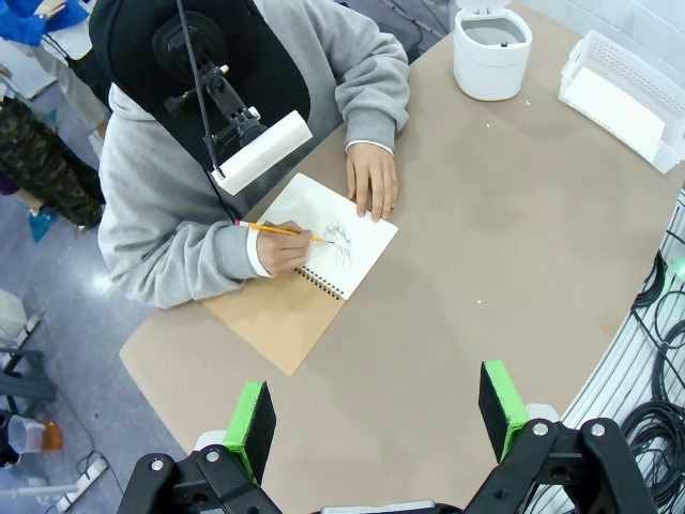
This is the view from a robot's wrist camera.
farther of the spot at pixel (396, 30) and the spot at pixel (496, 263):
spot at pixel (396, 30)
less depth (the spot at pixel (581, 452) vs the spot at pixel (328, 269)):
spot at pixel (581, 452)
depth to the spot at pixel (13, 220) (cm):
203.5
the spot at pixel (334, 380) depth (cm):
54.3
